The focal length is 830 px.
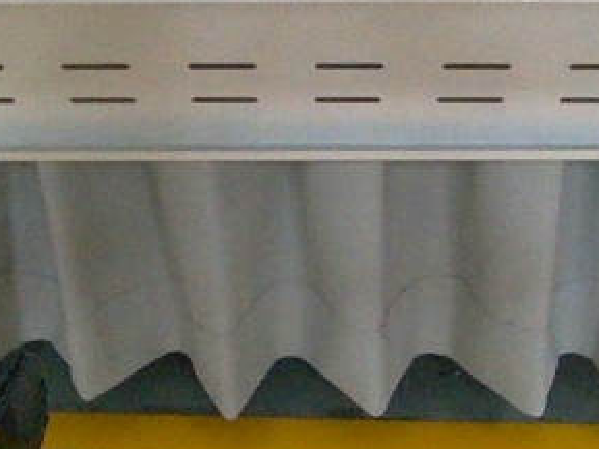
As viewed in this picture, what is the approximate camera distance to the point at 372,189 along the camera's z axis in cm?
70.8

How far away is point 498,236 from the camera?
73.4 centimetres

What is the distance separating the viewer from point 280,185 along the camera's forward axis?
0.748 metres

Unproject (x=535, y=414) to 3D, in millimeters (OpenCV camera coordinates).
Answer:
(197, 159, 708)

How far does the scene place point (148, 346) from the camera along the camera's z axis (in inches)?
28.68

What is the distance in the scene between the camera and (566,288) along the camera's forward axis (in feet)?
2.495

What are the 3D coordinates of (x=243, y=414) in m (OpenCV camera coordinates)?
(-0.052, 0.173, 0.766)

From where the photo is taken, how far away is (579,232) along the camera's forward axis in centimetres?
77.0

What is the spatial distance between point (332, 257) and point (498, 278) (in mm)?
151

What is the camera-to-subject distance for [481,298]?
0.757 m

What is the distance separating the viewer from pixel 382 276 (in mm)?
776

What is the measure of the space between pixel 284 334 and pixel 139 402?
15.4cm

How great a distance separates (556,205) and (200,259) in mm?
311

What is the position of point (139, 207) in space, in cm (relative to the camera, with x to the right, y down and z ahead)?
(-15.0, -1.6, 77.3)

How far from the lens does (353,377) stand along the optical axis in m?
0.724
